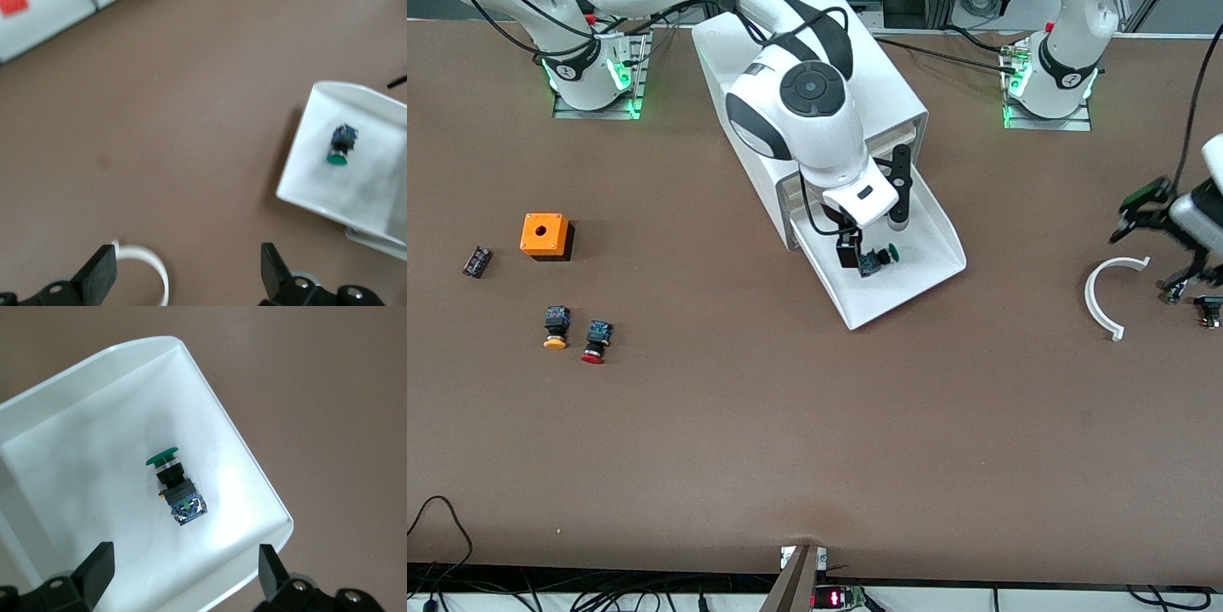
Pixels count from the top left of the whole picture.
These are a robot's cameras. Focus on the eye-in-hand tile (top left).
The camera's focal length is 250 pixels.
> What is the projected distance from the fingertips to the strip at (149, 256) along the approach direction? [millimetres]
319mm
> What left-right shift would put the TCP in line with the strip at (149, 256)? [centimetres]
10.3cm left
